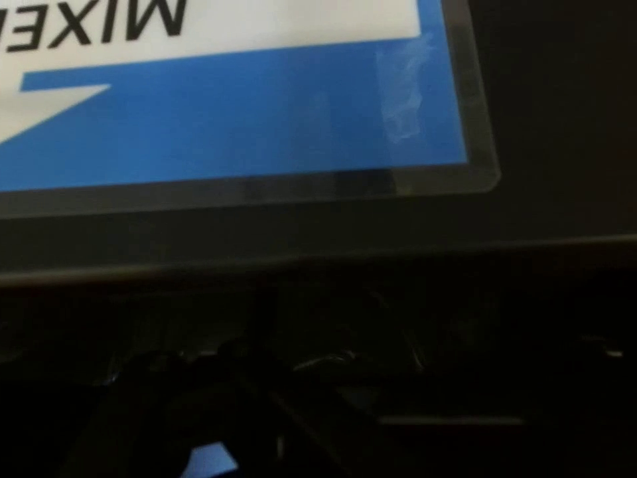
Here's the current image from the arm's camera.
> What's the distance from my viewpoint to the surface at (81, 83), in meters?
Its depth is about 0.139 meters.
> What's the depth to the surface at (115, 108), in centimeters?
It's roughly 13.5 centimeters from the lens.
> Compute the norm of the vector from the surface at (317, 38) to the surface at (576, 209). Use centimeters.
They're about 8.2 centimeters apart.
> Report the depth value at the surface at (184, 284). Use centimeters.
12.2 centimeters.
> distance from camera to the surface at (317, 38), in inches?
Roughly 5.5 inches.
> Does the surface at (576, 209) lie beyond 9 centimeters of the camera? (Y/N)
Y.
